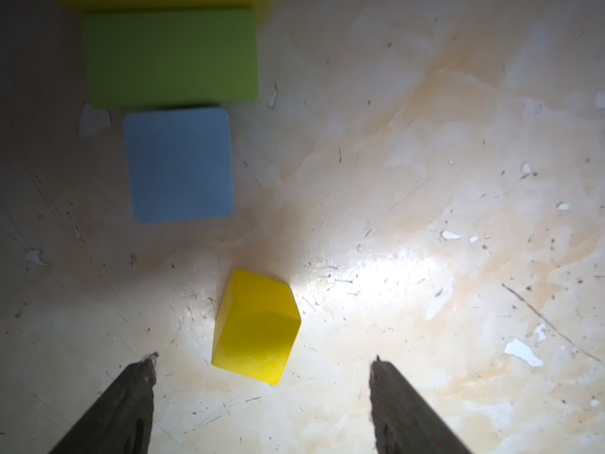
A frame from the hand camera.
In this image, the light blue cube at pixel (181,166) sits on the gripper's left.
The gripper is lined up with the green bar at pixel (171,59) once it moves 2.4 centimeters to the left and 7.6 centimeters up.
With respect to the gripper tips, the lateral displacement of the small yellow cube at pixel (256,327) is 0.1 centimeters to the right.
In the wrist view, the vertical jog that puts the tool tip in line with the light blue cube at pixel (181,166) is 4.9 centimeters up.
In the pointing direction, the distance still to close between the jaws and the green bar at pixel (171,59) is 4.1 centimeters.
